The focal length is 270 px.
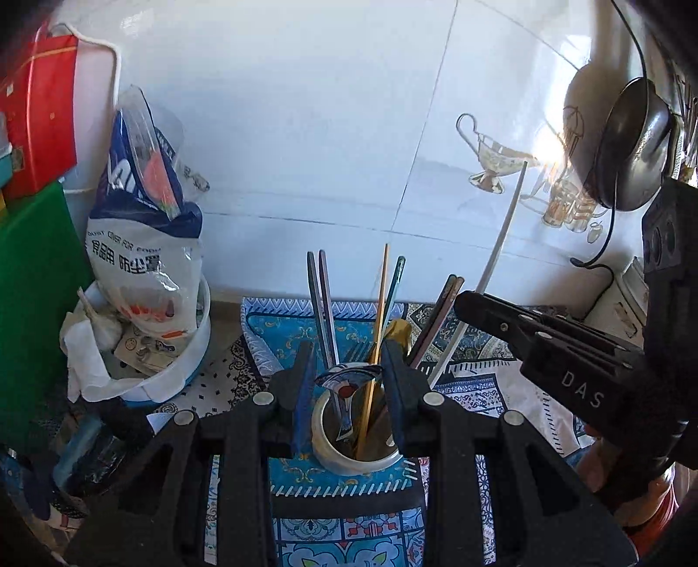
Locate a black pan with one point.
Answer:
(628, 140)

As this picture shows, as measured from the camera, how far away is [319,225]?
0.983 ft

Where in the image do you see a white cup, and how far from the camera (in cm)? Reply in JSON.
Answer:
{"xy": [349, 462], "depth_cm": 18.5}

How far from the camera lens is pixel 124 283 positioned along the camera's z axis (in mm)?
178

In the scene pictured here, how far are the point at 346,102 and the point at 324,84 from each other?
0.027 m

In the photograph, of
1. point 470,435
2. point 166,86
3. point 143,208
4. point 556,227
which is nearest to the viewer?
point 470,435

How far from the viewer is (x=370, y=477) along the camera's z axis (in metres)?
0.247

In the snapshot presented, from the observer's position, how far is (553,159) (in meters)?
0.244

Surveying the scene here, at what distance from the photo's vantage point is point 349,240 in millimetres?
316

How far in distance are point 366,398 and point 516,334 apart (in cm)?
16.8

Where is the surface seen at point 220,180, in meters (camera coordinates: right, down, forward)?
(-0.138, -0.107, 0.249)

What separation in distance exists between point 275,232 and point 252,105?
14.7cm

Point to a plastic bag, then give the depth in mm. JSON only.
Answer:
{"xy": [144, 244], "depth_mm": 167}

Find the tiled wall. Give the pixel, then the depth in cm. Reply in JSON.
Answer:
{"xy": [327, 131], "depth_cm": 22.8}

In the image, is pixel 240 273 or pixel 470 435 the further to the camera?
pixel 240 273

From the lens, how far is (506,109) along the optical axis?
0.685ft

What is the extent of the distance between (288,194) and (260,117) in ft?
0.293

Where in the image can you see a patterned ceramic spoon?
[347, 384]

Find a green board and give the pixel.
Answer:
(31, 305)

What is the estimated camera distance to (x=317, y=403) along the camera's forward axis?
0.223m

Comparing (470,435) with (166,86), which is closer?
(470,435)

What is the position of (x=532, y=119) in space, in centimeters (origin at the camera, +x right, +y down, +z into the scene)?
(21.1, -18.6, 21.3)

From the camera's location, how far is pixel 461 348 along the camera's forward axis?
421 millimetres
